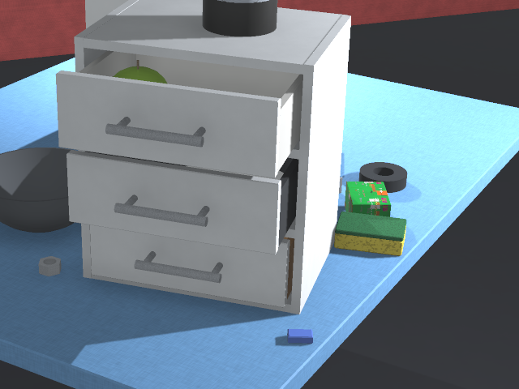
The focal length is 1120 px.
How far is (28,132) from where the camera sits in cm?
181.7

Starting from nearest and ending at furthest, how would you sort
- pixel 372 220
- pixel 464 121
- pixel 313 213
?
pixel 313 213
pixel 372 220
pixel 464 121

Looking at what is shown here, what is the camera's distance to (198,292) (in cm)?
134.5

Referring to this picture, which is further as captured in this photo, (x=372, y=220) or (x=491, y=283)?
(x=491, y=283)

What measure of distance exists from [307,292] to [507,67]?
11.840 ft

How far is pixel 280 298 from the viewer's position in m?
1.316

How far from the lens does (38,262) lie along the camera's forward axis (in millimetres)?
1424

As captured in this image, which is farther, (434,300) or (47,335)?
(434,300)

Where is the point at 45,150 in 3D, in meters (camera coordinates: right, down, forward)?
(-0.304, -0.063, 1.583)

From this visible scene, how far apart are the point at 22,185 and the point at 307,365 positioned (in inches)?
21.58

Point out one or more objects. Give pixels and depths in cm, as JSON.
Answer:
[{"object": "sponge", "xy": [370, 233], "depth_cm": 146.8}, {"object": "block", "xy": [300, 335], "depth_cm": 127.1}]

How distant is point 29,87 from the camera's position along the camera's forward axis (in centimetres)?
201.1

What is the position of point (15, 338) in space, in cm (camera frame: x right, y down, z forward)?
(-27.5, 16.3, 126.4)

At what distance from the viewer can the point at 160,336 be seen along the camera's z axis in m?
1.277

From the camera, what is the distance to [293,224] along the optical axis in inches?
51.22

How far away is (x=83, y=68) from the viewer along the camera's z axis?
125.5 centimetres

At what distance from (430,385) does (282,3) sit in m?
2.793

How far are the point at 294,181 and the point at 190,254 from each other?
6.10 inches
